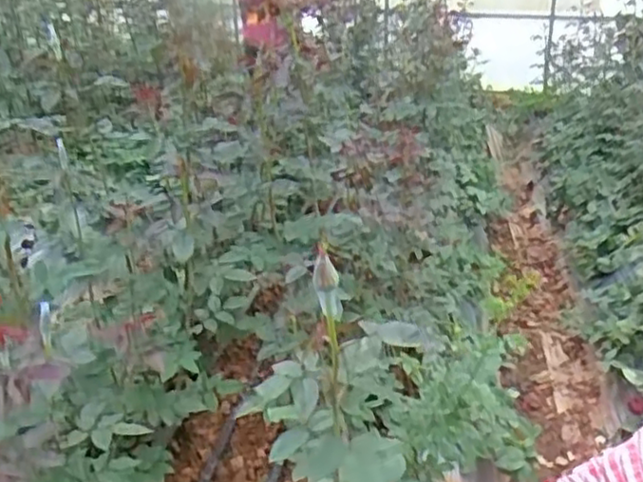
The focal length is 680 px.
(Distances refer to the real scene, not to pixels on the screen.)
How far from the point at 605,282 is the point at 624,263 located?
0.297ft

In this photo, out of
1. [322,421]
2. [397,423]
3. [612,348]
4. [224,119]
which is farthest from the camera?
[612,348]

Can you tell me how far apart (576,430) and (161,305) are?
4.168 feet

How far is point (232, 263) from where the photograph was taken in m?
1.22

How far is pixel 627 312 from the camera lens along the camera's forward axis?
207.3 centimetres

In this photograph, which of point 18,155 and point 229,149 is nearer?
point 18,155

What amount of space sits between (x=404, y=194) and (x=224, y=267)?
2.167 ft

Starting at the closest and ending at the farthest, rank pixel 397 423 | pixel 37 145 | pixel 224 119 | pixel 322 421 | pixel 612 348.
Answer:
pixel 322 421 → pixel 37 145 → pixel 397 423 → pixel 224 119 → pixel 612 348

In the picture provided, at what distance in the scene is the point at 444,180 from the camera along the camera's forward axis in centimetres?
237.9

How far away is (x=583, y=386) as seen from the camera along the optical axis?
2.10 m

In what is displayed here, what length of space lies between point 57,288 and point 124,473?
0.32 meters

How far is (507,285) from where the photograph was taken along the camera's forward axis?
9.303ft

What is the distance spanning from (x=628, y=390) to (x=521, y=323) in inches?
28.22

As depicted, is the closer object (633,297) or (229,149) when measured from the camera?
(229,149)

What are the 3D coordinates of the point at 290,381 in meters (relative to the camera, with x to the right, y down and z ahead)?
(-0.027, 0.123, 0.599)

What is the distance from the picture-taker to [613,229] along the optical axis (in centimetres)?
250.8

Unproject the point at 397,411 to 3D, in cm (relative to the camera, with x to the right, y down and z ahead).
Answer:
(13.8, 30.9, 123.1)

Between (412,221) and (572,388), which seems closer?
(412,221)

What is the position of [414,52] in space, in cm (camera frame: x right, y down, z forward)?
(31.1, -63.0, 227.2)

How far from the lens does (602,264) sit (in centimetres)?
234.3

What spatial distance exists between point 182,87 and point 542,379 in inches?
57.41

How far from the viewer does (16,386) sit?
0.67 m

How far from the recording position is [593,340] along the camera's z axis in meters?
2.15
